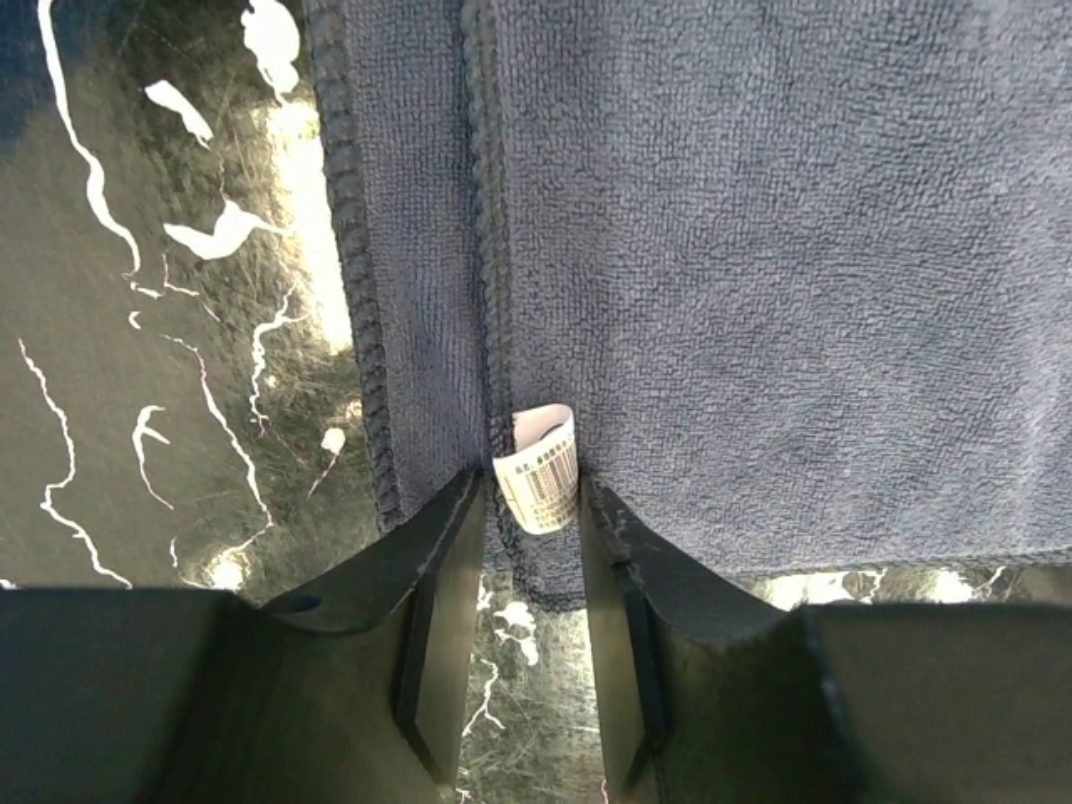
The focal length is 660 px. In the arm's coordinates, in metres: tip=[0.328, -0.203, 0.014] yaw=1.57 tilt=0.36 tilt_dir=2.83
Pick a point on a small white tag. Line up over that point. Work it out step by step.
Small white tag: pixel (538, 476)
Going straight down, the gripper lands at: (530, 492)
Gap right in the picture ≈ 0.001 m
Gap up in the picture ≈ 0.010 m
Picture right, in the arm's axes = (cos(yaw), sin(yaw)) = (cos(1.57), sin(1.57)) = (0.001, 1.000)
Picture up, in the arm's axes = (-sin(yaw), cos(yaw)) = (-1.000, 0.001)
Move = gap right × picture right + gap up × picture up = 0.001 × (0.001, 1.000) + 0.010 × (-1.000, 0.001) = (-0.010, 0.001) m
Target = tip + move = (0.328, -0.203) + (-0.010, 0.001) = (0.318, -0.202) m
Length of the move = √((-0.010)² + 0.001²) = 0.010 m
Lined up already (within 0.02 m)? 0.010 < 0.02, so yes
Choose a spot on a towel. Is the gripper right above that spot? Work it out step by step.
Towel: pixel (761, 233)
Going straight down, the gripper lands at: (530, 492)
Gap right in the picture ≈ 0.042 m
Gap up in the picture ≈ 0.060 m
Picture right, in the arm's axes = (cos(yaw), sin(yaw)) = (cos(1.57), sin(1.57)) = (0.001, 1.000)
Picture up, in the arm's axes = (-sin(yaw), cos(yaw)) = (-1.000, 0.001)
Move = gap right × picture right + gap up × picture up = 0.042 × (0.001, 1.000) + 0.060 × (-1.000, 0.001) = (-0.060, 0.042) m
Target = tip + move = (0.328, -0.203) + (-0.060, 0.042) = (0.268, -0.161) m
Length of the move = √((-0.060)² + 0.042²) = 0.073 m
Lined up (within 0.02 m)? 0.073 ≥ 0.02, so no
